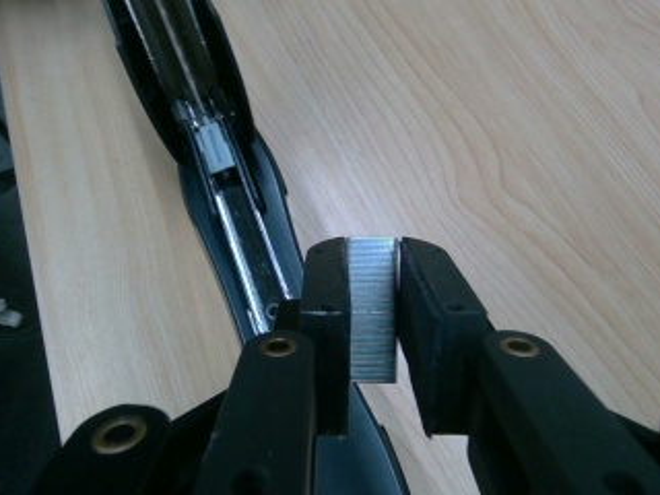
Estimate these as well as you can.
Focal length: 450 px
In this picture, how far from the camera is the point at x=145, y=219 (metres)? Estimated at 0.250 m.
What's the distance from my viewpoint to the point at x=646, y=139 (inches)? Maybe 10.0 in.
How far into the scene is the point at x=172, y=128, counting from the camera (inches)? It's roughly 8.5 in from the lens.
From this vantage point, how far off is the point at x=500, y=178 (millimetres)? 249 mm or so.
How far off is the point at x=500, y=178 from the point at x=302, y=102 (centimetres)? They're about 12.8 cm apart.
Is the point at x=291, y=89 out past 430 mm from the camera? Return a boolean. false
